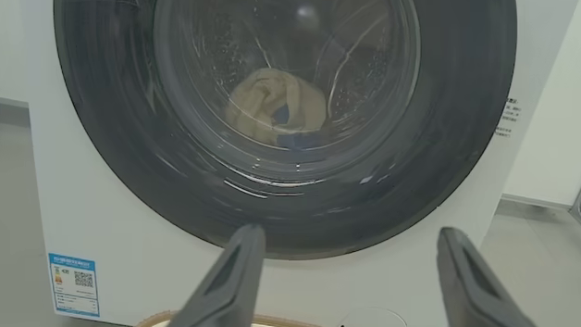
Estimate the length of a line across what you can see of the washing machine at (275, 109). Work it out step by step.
Actual span ≈ 57.6 cm
Edges: (30, 109), (533, 109)
Span in the image = 533 - 30 = 503 px
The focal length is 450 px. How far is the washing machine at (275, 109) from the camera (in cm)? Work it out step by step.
Distance = focal length · actual span / span in the image = 450 · 57.6 / 503 = 51.5 cm
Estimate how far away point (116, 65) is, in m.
0.474
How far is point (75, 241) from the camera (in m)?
0.588
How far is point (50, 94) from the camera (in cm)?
50.2
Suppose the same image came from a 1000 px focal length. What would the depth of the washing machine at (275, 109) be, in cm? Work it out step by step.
Distance = focal length · actual span / span in the image = 1000 · 57.6 / 503 = 114.5 cm
